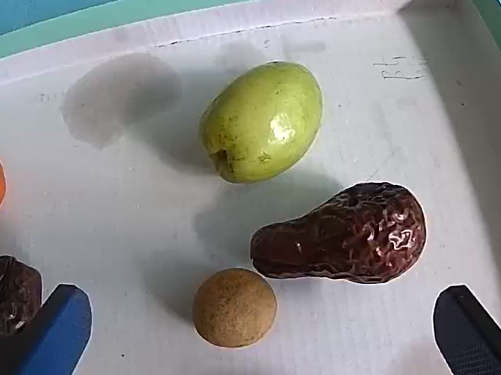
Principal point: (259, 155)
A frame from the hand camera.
**Question:** The camera defines the axes x right, y down, z forward. What's the position of the wrinkled brown date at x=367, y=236 relative to it in cm?
**Answer:** 3.1, 2.0, 12.5

